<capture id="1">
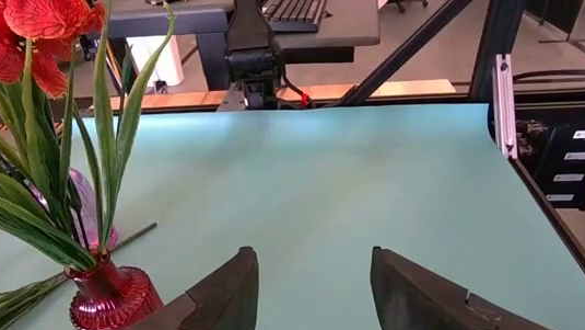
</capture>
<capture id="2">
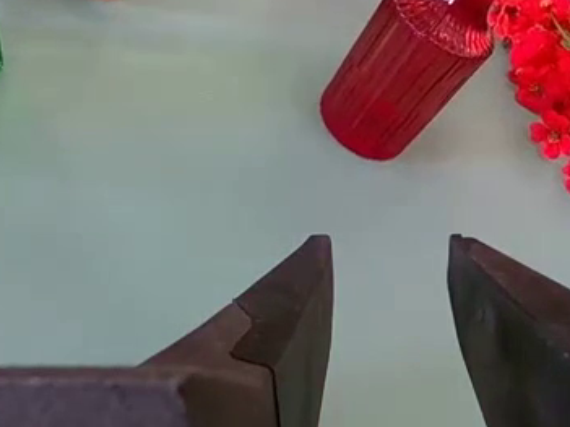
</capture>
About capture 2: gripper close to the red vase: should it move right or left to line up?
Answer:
right
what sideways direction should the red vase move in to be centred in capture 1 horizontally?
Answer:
right
